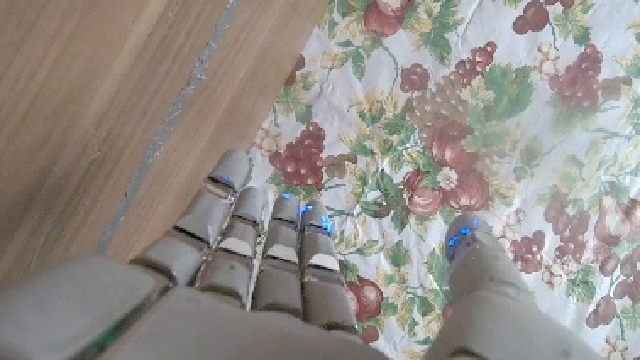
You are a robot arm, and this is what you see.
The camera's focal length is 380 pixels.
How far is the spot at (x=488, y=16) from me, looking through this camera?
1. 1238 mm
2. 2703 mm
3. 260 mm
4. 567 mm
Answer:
4
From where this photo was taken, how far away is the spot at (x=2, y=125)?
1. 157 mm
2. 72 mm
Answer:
1
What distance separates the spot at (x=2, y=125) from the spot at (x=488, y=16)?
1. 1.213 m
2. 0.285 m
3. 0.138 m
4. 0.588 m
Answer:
4
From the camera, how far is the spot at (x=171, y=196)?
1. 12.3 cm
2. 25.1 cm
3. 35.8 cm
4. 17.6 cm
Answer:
3
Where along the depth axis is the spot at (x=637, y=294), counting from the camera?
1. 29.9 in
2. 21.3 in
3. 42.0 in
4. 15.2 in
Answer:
2
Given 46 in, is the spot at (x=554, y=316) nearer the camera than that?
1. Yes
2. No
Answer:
1
